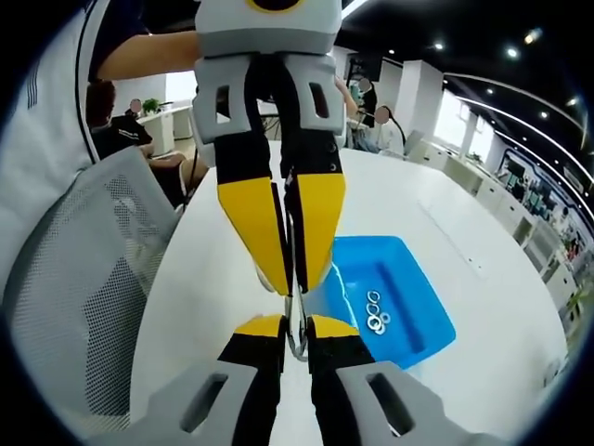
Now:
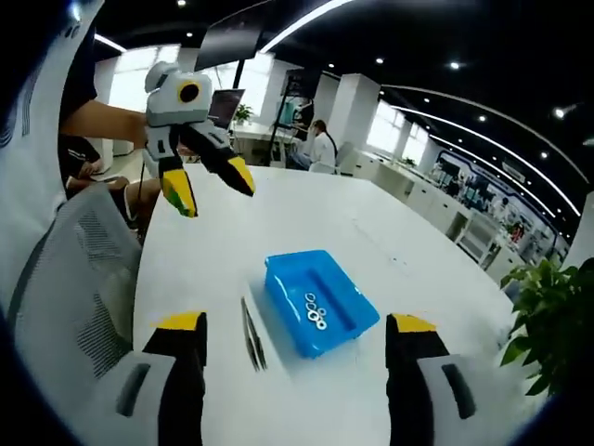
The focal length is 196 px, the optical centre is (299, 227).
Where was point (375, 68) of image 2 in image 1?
[435, 54]
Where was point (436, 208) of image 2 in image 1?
[503, 210]
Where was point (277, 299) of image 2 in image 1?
[329, 294]
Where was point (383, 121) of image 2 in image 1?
[449, 112]
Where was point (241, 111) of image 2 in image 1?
hidden
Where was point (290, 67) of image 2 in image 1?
[349, 51]
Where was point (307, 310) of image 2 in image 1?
[368, 314]
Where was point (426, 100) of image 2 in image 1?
[489, 92]
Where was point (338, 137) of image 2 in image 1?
[405, 125]
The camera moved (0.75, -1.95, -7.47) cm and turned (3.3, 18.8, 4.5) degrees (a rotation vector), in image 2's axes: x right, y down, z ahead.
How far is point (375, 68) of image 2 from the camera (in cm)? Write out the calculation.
Match in image 1: (435, 54)
Lens distortion: too large to triangulate
Estimated depth ≈ 276.7 cm
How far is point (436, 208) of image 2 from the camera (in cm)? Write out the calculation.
Match in image 1: (503, 210)
Lens distortion: too large to triangulate
Estimated depth ≈ 210.6 cm
